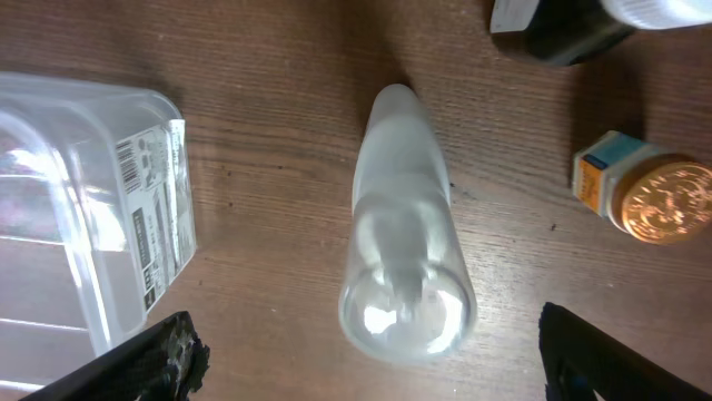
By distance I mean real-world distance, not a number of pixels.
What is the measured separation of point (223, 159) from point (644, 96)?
23.5 centimetres

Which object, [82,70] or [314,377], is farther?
[314,377]

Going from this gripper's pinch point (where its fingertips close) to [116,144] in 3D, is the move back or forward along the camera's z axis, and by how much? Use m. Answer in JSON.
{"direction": "forward", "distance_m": 0.056}

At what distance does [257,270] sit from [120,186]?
4.49 inches

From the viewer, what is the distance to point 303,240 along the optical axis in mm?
236

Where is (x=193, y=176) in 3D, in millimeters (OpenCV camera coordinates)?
(-100, -14, 224)

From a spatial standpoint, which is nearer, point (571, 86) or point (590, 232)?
point (571, 86)

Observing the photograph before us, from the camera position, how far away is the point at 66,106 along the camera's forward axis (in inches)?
5.51

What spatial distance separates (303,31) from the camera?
18.6cm

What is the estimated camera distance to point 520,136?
19.9 centimetres

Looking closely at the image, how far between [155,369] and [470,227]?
187mm

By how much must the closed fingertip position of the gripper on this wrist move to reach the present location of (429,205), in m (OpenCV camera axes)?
(0.021, -0.033, 0.003)

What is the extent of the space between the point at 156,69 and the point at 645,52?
25.6 centimetres

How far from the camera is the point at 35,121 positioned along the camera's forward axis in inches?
4.73

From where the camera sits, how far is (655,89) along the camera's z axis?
18.5 cm

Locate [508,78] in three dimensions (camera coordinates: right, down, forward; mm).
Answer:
(82, -63, 188)

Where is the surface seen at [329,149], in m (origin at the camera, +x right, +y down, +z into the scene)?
(-0.013, -0.029, 0.210)

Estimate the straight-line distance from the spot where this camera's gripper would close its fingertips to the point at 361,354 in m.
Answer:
0.195

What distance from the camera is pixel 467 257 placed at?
0.762ft

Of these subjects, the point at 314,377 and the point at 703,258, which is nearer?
the point at 703,258

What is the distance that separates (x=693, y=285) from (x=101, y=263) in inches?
12.96

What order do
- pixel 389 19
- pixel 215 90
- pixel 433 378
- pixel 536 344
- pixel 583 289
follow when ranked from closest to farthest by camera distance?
1. pixel 389 19
2. pixel 215 90
3. pixel 583 289
4. pixel 536 344
5. pixel 433 378

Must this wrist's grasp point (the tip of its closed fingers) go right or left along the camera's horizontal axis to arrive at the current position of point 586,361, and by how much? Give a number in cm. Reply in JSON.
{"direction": "right", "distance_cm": 5.0}

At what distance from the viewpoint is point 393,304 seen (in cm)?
8.5

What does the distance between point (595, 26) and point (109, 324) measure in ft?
0.667

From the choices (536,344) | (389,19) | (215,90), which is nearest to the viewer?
(389,19)

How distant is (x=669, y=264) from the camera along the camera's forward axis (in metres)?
0.224
